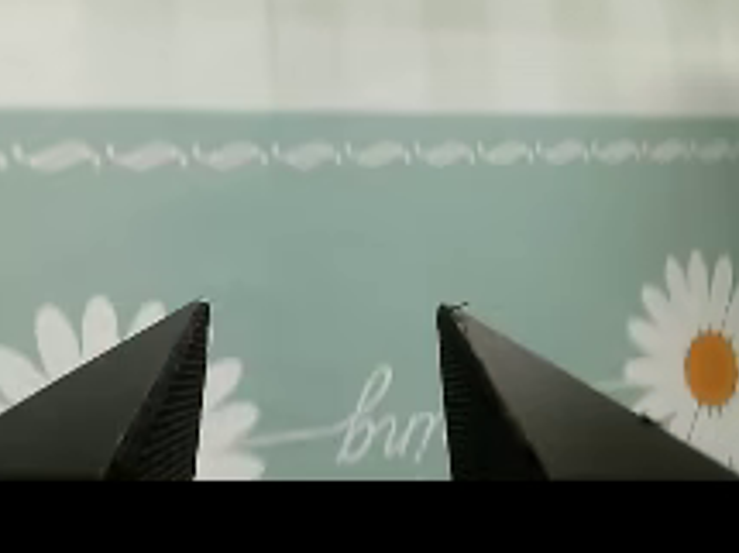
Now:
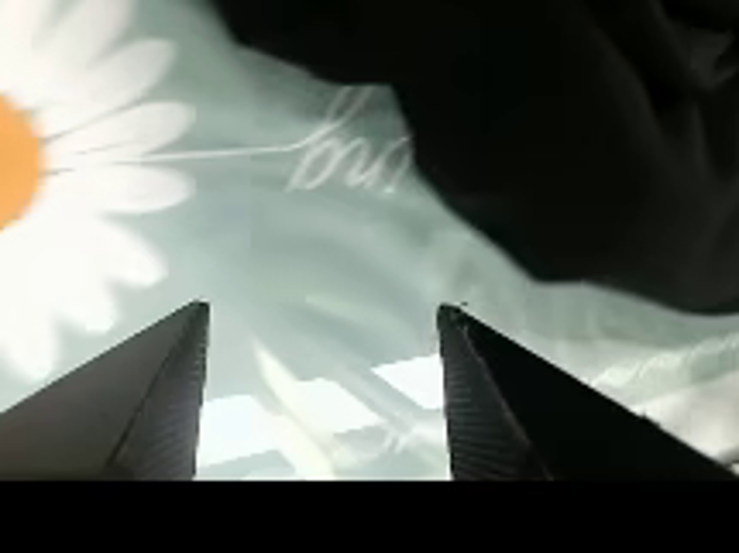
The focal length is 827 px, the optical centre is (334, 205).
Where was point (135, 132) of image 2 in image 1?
[220, 427]
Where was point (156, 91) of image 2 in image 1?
[233, 397]
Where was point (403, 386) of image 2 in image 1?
out of view
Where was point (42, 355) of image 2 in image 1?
out of view
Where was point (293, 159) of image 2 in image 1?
[338, 438]
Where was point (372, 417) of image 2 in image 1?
out of view
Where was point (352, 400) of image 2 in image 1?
out of view
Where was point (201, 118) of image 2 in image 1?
[266, 413]
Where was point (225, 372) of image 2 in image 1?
out of view
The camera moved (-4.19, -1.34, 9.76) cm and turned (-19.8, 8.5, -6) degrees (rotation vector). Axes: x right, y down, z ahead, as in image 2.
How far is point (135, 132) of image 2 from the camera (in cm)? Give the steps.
Match in image 1: (220, 427)
Lens distortion: small
Without the rotation = (220, 427) rotated by (19.8, -8.5, 6) degrees = (88, 119)
Disparity in x = 88 - 135 = -47 px
Pixels from centre = 88 - 334 = -246 px
Depth = (focal length × move right - pixels from centre × move ahead) / disparity = (827 × (-4.19) - (-246) × 9.76) / (-47) = (-3465.13 - (-2400.96)) / (-47) = -1064.17 / (-47) = 22.6 cm
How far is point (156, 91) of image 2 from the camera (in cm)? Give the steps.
Match in image 1: (233, 397)
Lens distortion: small
Without the rotation = (233, 397) rotated by (19.8, -8.5, 6) degrees = (102, 90)
Disparity in x = 102 - 156 = -54 px
Pixels from centre = 102 - 334 = -232 px
Depth = (focal length × move right - pixels from centre × move ahead) / disparity = (827 × (-4.19) - (-232) × 9.76) / (-54) = (-3465.13 - (-2264.32)) / (-54) = -1200.81 / (-54) = 22.2 cm
